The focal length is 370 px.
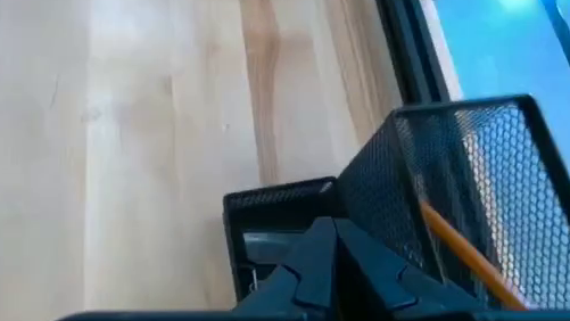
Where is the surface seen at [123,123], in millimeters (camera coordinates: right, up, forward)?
(-86, 20, 201)

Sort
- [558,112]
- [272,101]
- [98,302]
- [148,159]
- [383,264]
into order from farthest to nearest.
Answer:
[558,112]
[272,101]
[148,159]
[98,302]
[383,264]

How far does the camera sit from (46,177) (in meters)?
0.186

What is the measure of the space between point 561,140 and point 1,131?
1575 mm

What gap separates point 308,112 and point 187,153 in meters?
0.074

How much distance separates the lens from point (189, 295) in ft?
0.579

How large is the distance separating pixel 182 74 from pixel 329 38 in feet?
0.314

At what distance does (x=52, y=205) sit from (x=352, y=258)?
16.2cm

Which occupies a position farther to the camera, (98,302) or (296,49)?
(296,49)

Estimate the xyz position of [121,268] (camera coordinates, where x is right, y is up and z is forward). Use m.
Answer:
(-0.077, -0.051, 0.176)

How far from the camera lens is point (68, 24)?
0.216 m

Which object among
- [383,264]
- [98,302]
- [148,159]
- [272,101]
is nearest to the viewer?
[383,264]

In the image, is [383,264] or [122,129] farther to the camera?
[122,129]

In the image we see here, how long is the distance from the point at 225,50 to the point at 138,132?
0.071 metres

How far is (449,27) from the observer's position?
4.510 feet

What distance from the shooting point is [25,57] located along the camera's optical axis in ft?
0.674

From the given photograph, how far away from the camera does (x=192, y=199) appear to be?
19.3 centimetres

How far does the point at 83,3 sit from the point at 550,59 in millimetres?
1677

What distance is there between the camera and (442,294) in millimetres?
62

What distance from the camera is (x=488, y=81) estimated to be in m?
1.316

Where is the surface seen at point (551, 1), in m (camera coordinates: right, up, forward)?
(1.120, 0.668, 1.511)

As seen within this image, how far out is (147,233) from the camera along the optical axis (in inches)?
7.23

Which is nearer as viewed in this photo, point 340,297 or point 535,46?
point 340,297
